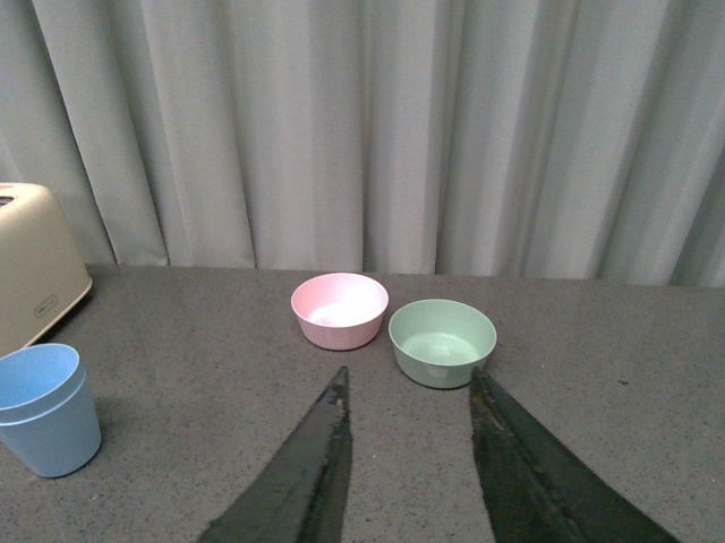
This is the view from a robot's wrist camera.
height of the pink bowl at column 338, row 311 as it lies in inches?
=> It's 1.9 inches tall.
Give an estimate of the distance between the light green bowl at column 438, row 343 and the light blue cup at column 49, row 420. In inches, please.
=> Around 15.5 inches.
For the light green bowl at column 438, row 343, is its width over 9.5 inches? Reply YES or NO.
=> NO
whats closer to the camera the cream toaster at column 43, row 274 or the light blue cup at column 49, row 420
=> Pretty sure it's the light blue cup.
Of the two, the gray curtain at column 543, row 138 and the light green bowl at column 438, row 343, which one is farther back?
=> Looks like the gray curtain.
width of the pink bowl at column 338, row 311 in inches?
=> It measures about 4.3 inches.
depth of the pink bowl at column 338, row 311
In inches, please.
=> The pink bowl at column 338, row 311 sits about 23.8 inches away.
